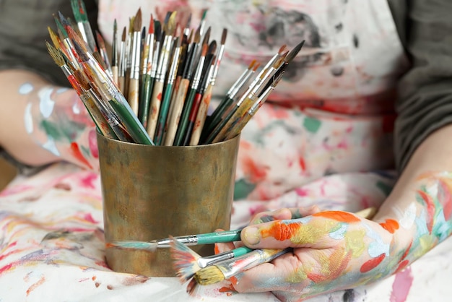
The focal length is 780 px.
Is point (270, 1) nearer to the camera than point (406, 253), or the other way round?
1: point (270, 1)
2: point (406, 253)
2
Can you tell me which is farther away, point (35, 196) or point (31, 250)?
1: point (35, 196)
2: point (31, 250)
1
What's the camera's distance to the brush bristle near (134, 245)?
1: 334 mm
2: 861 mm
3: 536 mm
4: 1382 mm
3
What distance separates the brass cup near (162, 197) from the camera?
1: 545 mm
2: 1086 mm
1
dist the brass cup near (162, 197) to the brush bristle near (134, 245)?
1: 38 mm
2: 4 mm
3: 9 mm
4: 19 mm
1
